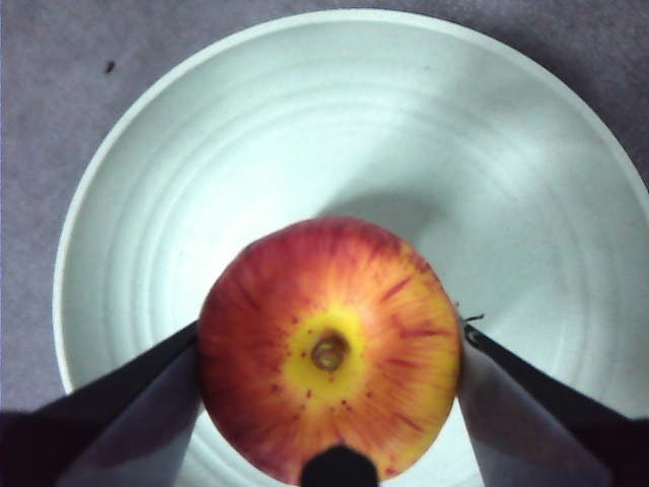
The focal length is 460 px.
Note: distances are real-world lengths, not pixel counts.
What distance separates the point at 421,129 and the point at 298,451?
4.23 inches

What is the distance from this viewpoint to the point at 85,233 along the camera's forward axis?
0.513ft

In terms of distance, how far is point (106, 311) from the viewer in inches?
6.50

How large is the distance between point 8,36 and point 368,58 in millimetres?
138

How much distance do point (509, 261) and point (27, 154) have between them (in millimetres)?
184

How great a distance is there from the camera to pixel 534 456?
8.9cm

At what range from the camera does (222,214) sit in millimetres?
168

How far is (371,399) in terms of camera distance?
0.333 feet

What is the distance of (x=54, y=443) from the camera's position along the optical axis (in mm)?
65

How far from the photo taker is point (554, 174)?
14.8cm

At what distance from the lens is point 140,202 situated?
16.0cm

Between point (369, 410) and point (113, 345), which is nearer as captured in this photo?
point (369, 410)

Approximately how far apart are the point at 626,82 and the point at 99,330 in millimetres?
202

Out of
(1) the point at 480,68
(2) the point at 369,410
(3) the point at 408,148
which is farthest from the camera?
(3) the point at 408,148

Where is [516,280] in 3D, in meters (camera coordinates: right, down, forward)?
(0.064, 0.013, 0.161)

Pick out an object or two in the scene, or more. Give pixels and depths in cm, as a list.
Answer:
- green plate (184,183): 16.2 cm
- apple (330,346): 10.2 cm

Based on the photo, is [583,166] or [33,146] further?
[33,146]

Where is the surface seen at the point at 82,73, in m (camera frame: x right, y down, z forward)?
(-0.093, -0.063, 0.171)
